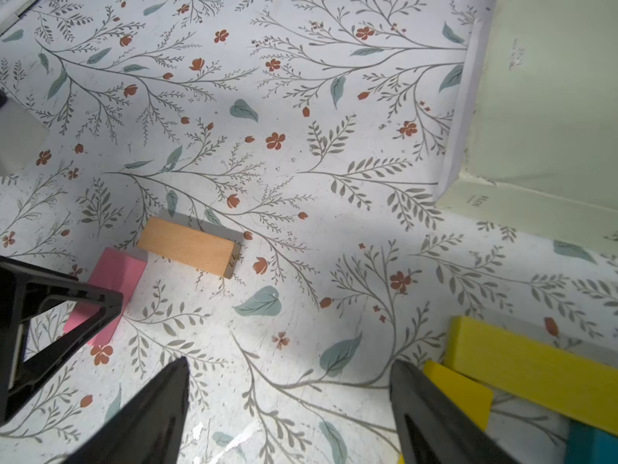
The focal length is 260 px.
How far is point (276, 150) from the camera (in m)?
0.220
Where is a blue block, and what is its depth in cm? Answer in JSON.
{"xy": [593, 447], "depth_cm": 12.5}
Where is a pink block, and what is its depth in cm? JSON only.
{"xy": [116, 274], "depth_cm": 19.1}
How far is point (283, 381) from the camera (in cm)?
16.5
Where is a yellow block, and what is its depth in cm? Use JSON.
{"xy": [595, 393], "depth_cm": 13.0}
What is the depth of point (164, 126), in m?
0.248
